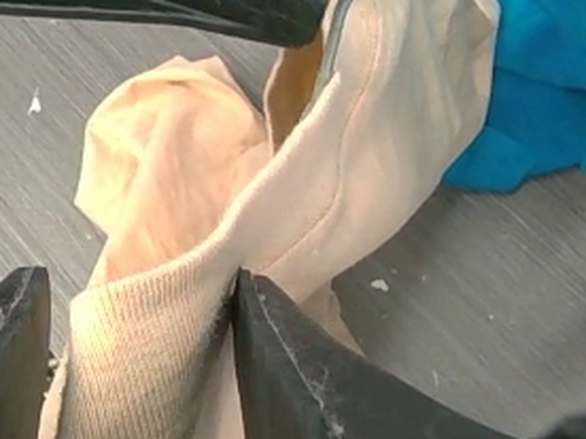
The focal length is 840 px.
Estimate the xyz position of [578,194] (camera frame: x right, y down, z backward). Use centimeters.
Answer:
(17.5, -1.6, -55.2)

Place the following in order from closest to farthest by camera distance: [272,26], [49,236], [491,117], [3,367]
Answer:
[3,367], [272,26], [491,117], [49,236]

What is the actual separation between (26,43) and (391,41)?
47.8 centimetres

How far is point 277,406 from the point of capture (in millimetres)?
98

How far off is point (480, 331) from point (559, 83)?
0.155m

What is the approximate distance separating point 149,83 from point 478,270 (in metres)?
0.243

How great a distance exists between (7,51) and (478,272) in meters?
0.376

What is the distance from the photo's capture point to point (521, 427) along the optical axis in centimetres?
51.7

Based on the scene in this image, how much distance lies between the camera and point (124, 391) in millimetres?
126

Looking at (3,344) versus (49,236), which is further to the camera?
(49,236)

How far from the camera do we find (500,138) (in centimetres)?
51.8

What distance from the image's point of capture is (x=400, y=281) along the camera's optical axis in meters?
0.546

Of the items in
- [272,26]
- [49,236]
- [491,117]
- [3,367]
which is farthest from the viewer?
[49,236]

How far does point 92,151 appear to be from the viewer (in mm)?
553

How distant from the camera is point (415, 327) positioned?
1.762 feet

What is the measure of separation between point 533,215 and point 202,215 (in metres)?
0.207

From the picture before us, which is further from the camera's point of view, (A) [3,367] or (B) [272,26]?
(B) [272,26]

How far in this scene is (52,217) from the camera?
1.887 feet

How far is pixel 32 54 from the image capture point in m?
0.612

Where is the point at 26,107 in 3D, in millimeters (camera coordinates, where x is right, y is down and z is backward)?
(-199, -84, -601)

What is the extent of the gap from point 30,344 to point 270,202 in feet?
0.195

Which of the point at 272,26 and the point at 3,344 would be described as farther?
the point at 272,26

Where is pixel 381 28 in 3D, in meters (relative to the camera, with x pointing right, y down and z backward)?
(0.020, -0.045, -0.202)
